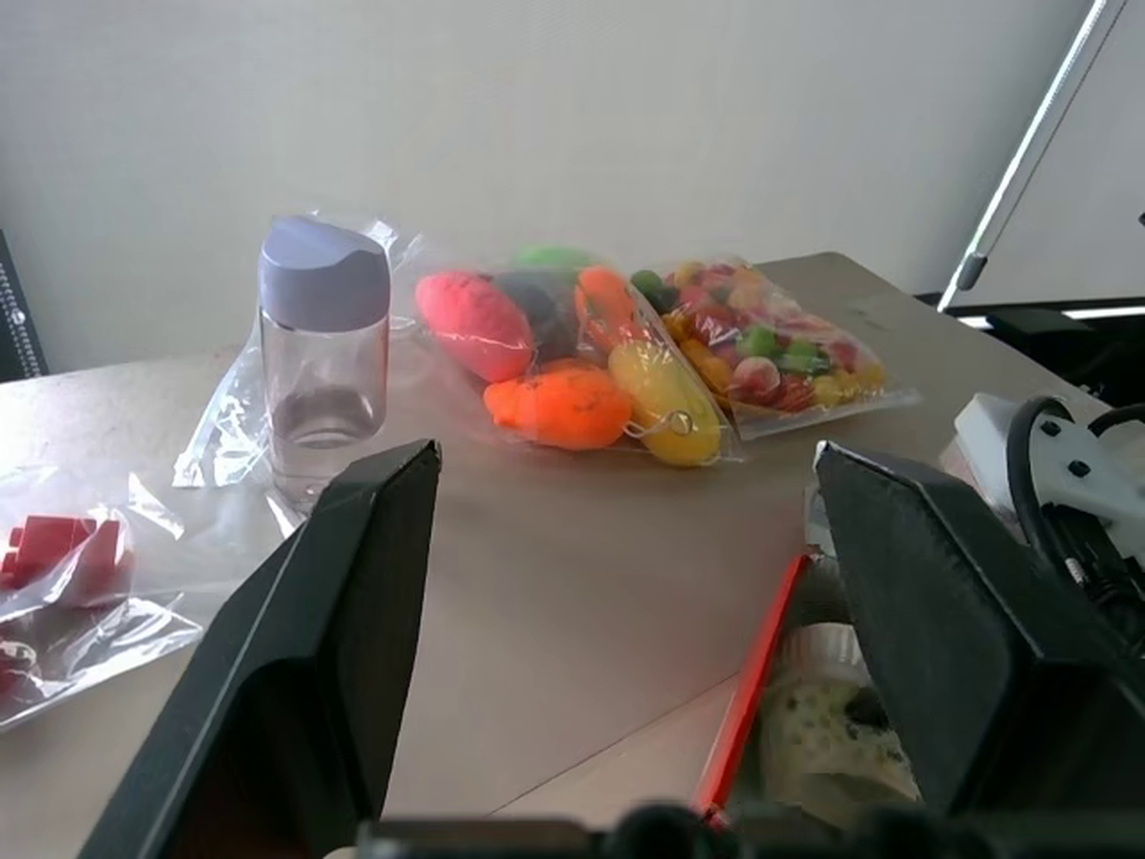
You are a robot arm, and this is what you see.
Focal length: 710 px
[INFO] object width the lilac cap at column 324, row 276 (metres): 0.05
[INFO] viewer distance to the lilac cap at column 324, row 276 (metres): 0.28
